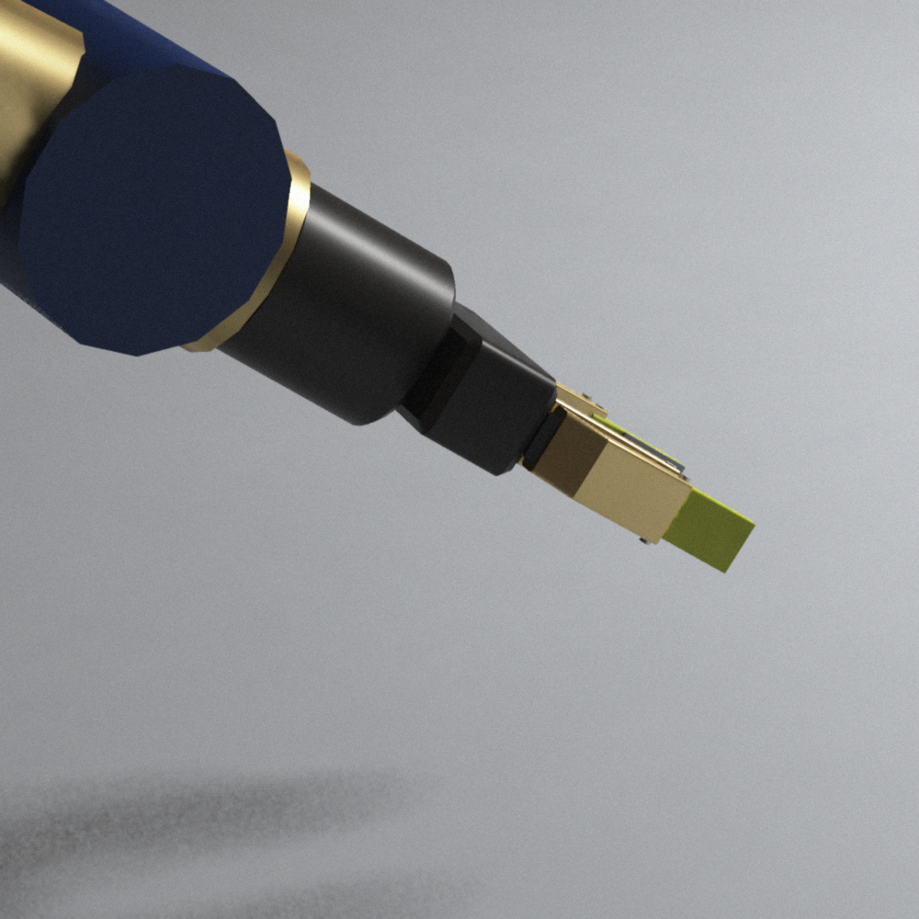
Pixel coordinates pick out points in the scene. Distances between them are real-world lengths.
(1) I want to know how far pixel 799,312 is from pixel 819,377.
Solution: About 0.08 m.
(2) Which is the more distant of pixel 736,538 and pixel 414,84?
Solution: Pixel 414,84.
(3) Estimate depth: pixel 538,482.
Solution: About 1.86 m.
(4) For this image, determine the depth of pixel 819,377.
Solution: About 1.96 m.
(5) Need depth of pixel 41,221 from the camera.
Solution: About 1.39 m.
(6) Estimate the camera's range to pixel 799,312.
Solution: About 2.03 m.
